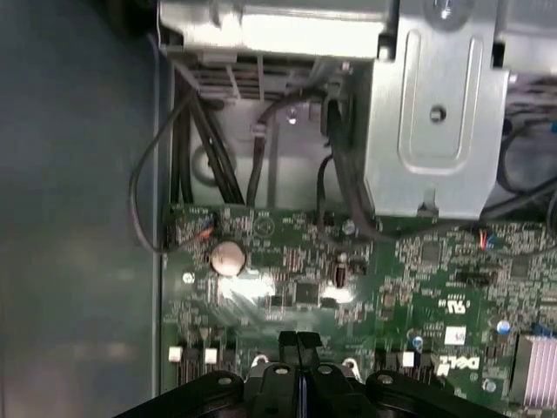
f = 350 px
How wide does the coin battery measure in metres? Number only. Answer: 0.021
